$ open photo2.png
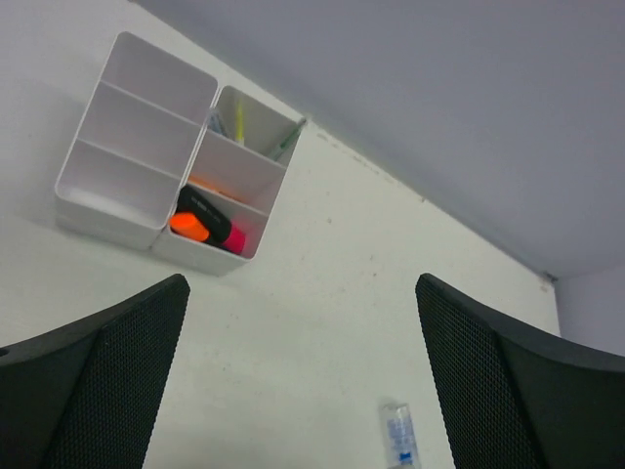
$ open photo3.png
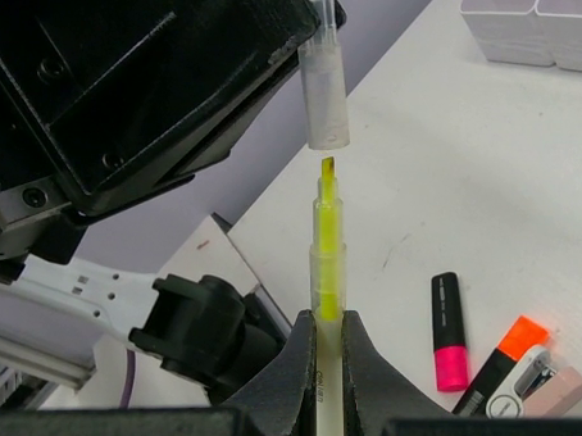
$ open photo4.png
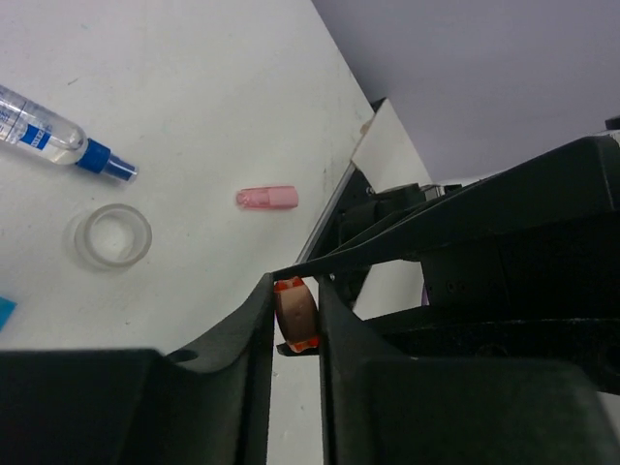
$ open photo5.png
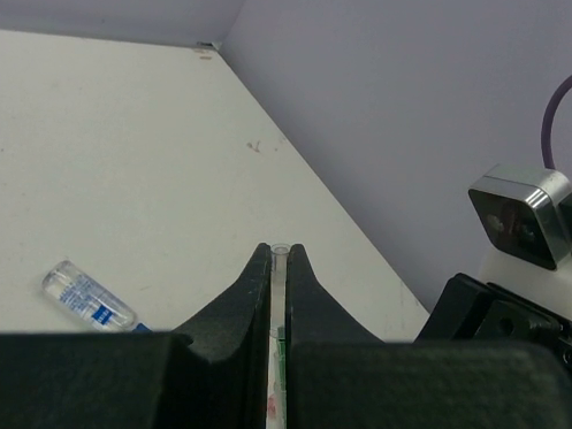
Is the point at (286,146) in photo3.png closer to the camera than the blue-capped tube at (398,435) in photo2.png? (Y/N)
N
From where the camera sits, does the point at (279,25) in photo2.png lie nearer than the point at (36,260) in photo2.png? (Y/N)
N
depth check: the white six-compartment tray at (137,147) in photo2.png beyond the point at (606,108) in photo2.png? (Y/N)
N
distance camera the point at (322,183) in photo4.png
51.7 centimeters
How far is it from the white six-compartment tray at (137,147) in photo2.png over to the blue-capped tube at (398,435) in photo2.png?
46.1 centimeters
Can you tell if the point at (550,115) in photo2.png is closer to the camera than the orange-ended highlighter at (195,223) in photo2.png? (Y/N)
N
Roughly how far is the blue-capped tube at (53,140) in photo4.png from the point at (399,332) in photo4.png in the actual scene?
26.0 centimeters
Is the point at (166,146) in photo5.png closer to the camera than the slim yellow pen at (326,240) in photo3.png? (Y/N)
N
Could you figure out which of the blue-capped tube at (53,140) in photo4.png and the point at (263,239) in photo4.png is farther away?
the point at (263,239) in photo4.png
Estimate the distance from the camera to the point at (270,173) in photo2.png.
41.7 centimeters
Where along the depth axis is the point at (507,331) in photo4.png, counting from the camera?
12.1 centimeters
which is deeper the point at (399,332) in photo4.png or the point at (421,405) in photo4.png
the point at (399,332) in photo4.png
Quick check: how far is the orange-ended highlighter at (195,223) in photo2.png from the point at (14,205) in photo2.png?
17.4 centimeters
